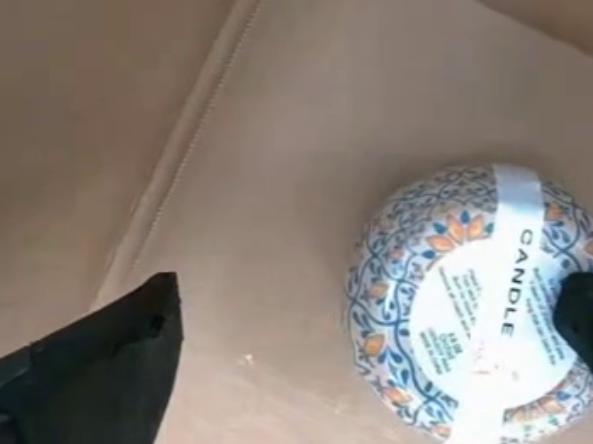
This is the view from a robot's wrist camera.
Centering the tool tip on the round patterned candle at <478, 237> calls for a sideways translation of 0.7 in right.
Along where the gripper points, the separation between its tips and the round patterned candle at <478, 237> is 0.6 in.
